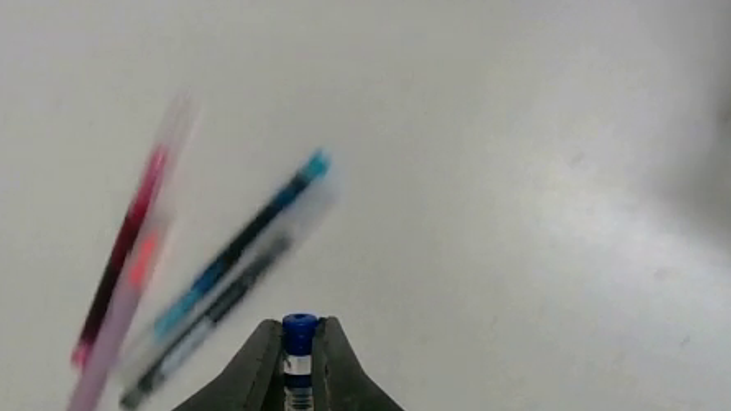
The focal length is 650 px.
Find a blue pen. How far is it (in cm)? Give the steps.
Pixel: (316, 168)
Edge pixels: (153, 336), (327, 155)
Size in pixels = √((327 − 153)² + (336 − 155)²) = 251 px
Physical size ≈ 11.7 cm
Distance from the camera = focal length × physical size ÷ size in pixels = 650 × 11.7 ÷ 251 = 30.3 cm
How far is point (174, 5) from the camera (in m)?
0.331
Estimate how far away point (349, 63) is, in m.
0.303
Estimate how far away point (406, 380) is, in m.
0.275
